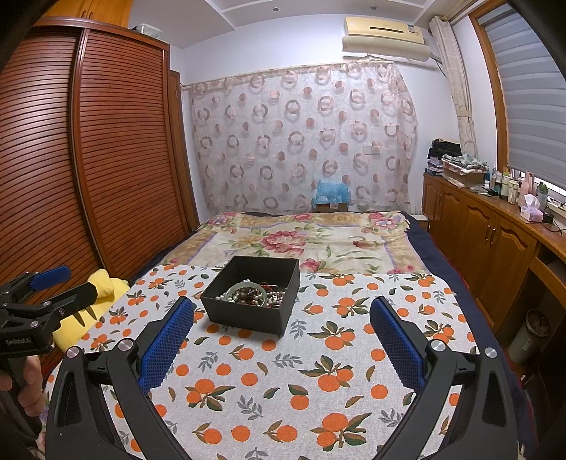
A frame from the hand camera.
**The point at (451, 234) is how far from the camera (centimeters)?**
It's 136.2 centimeters away.

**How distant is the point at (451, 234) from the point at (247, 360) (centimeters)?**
About 180.1 centimeters, straight-line.

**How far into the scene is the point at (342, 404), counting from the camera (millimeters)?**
About 187 millimeters from the camera.

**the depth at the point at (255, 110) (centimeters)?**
Its depth is about 189.0 centimeters.

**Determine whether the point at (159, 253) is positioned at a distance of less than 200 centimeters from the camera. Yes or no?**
Yes

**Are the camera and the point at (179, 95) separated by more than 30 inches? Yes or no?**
Yes

